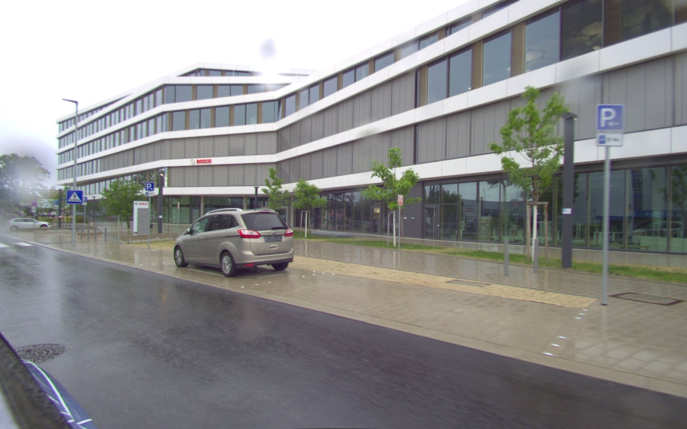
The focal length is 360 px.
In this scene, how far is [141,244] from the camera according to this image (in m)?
20.2

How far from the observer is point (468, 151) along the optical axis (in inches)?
926

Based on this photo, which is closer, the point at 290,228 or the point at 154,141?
the point at 290,228

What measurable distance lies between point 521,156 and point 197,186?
4583cm

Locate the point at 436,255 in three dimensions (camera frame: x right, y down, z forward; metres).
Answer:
(3.81, 1.60, 13.85)

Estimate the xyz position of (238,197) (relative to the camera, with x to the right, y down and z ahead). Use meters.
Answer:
(-15.57, -2.46, 55.61)

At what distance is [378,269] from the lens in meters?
9.82

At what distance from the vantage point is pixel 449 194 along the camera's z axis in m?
36.0

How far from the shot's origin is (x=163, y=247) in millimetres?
18071

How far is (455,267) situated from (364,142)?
23.9 metres

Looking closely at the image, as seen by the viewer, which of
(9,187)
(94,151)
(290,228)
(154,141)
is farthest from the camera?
(94,151)

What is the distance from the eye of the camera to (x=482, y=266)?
10.7 meters

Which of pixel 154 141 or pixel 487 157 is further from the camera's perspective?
pixel 154 141

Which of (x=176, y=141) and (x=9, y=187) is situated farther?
(x=9, y=187)

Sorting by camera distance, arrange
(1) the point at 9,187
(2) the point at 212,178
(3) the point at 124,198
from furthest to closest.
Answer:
1. (1) the point at 9,187
2. (2) the point at 212,178
3. (3) the point at 124,198

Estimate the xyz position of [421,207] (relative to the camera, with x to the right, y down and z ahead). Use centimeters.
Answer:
(651, -45, 2779)

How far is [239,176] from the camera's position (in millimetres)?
50951

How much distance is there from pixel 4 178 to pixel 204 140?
52.4 m

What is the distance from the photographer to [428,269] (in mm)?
9917

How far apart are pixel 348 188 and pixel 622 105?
1223 inches

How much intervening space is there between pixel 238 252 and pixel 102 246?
15.5 meters

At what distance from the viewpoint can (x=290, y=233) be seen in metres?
9.41

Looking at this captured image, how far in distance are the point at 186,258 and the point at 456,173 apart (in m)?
18.8
